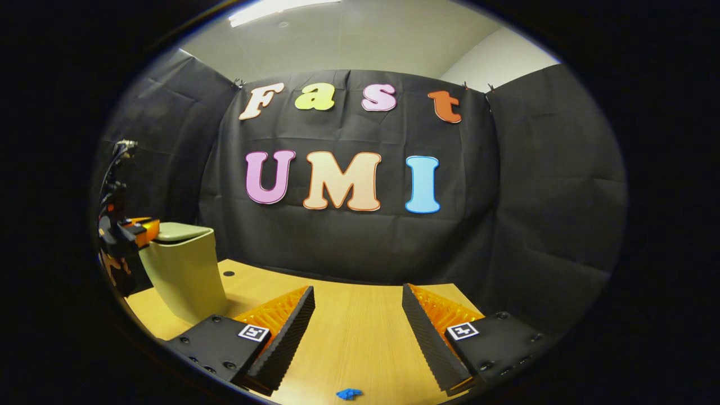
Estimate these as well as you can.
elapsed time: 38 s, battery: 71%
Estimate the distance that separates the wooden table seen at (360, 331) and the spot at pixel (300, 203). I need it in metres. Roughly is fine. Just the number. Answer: 0.65
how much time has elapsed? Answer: 38 seconds have elapsed.
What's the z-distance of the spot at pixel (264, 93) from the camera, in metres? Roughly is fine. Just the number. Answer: 0.85
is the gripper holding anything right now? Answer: no, the jaws are open with nothing between them.
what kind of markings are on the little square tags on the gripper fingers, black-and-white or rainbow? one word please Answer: black-and-white
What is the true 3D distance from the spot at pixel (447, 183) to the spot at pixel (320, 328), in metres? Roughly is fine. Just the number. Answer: 0.84
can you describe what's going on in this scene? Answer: a gripper with two open jaws is over a light wooden table, with a small blue object near the bottom of the view and a greenish bin off to the left. behind it, black cloth is hung up with colourful letters on it. part of another machine with orange bits shows at the far left.
